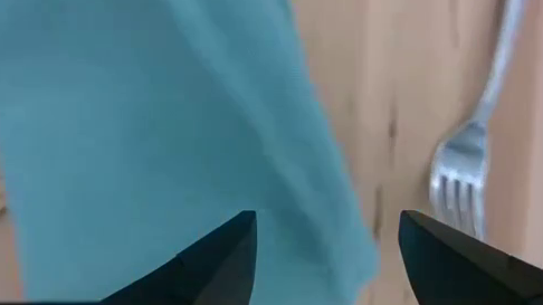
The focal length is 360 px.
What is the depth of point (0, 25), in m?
0.136
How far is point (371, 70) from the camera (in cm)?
16.4
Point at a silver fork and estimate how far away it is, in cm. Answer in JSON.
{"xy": [461, 159], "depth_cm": 17.0}
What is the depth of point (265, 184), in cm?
15.5
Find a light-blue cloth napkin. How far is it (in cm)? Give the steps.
Pixel: (133, 53)
Endpoints: (4, 178), (309, 84)
Apparent size = √((309 - 4)² + (178 - 84)²) = 319 px
Real size ≈ 12.9 cm
Distance = focal length × real size / apparent size = 360 × 12.9 / 319 = 14.6 cm
